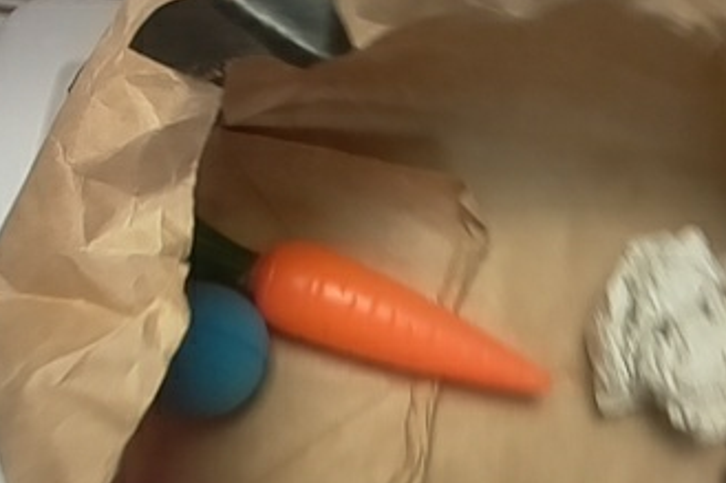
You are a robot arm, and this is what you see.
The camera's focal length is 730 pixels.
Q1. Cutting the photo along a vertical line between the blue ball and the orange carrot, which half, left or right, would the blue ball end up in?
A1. Left

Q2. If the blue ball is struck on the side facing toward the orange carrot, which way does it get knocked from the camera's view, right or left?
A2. Left

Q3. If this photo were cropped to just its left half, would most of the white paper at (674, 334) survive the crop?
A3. No

